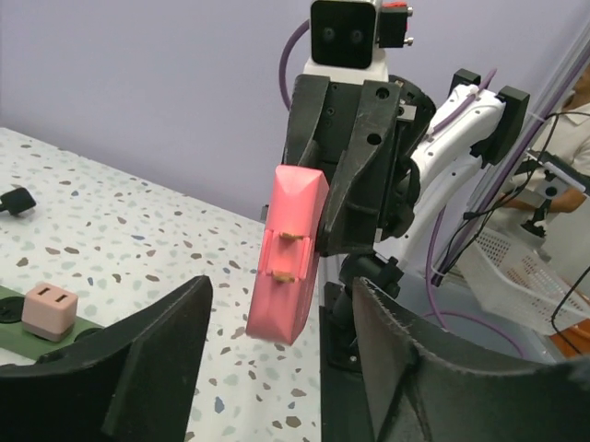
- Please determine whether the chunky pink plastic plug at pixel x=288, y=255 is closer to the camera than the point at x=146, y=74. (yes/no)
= Yes
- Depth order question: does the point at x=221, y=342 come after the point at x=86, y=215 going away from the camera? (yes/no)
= No
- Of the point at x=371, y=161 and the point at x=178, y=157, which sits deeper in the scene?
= point at x=178, y=157
